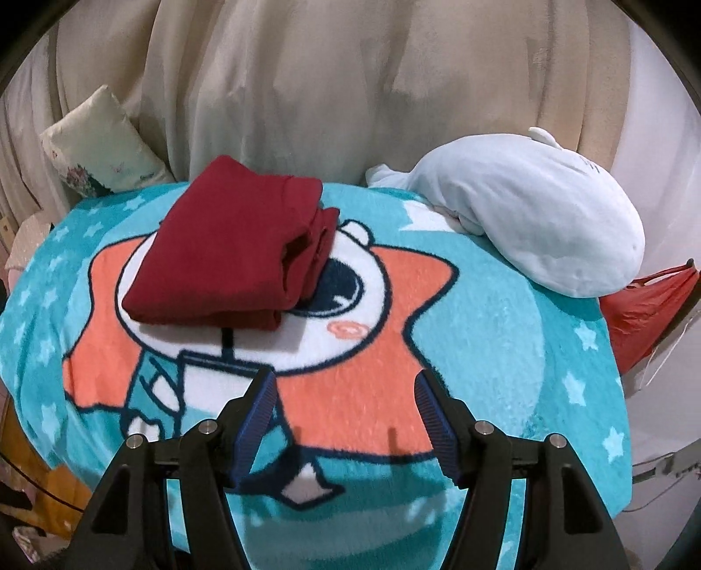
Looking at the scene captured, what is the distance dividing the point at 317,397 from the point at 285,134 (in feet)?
1.38

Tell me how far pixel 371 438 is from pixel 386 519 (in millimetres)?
69

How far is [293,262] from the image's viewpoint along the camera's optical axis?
8.96 inches

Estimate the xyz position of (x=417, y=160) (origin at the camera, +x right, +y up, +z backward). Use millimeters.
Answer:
(129, 256, -430)

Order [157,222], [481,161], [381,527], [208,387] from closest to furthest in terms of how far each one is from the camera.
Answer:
[381,527], [208,387], [481,161], [157,222]

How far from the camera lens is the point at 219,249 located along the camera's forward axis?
214 millimetres

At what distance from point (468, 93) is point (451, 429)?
46.0 cm

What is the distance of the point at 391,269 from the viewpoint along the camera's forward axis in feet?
1.00

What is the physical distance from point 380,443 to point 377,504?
5.1 cm

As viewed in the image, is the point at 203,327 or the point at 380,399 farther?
the point at 203,327

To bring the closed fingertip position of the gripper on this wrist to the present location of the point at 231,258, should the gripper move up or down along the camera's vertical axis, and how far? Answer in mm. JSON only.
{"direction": "up", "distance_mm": 72}

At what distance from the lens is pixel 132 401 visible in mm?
185

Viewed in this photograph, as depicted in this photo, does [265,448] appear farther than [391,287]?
No

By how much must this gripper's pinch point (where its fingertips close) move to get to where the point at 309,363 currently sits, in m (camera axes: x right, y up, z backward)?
(-0.034, -0.017, -0.102)

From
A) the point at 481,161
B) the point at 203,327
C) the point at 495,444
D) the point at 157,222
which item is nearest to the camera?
the point at 495,444

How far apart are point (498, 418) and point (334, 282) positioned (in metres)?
0.21

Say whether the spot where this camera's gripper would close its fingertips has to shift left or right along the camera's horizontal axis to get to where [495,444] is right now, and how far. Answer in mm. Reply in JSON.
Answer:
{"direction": "right", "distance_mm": 44}

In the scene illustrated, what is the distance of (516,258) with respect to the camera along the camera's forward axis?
301 millimetres

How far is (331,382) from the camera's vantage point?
221 millimetres

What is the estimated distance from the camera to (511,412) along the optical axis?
0.666 feet

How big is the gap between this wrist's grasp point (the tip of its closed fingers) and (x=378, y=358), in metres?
0.11

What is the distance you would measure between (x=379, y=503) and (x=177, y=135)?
64.6 centimetres

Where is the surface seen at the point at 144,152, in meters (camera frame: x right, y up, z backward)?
(-0.402, 0.298, -0.363)

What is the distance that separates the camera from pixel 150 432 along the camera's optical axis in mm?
172

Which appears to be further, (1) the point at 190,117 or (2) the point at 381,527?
(1) the point at 190,117

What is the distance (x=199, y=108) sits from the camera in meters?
0.34

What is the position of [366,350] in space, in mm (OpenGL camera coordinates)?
(19, -44, -243)
